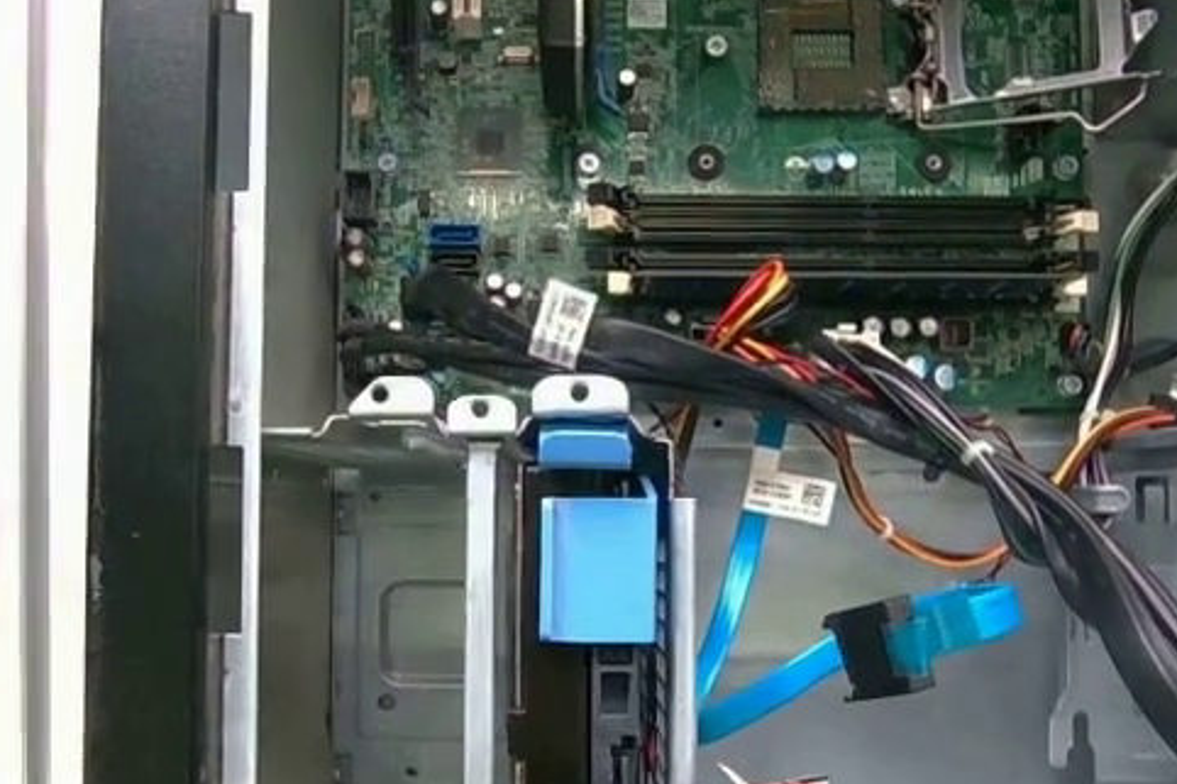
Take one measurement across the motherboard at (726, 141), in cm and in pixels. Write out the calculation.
Actual size: about 24.3 cm
Endpoints: (345, 141), (1082, 141)
Size in pixels = 1082 - 345 = 737 px
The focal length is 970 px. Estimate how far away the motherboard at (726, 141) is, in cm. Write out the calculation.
Distance from the camera = focal length * actual size / size in pixels = 970 * 24.3 / 737 = 32.0 cm
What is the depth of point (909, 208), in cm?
31.0
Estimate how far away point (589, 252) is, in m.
0.31
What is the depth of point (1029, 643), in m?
0.33
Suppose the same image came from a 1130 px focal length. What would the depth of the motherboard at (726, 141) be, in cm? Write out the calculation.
Distance from the camera = focal length * actual size / size in pixels = 1130 * 24.3 / 737 = 37.3 cm
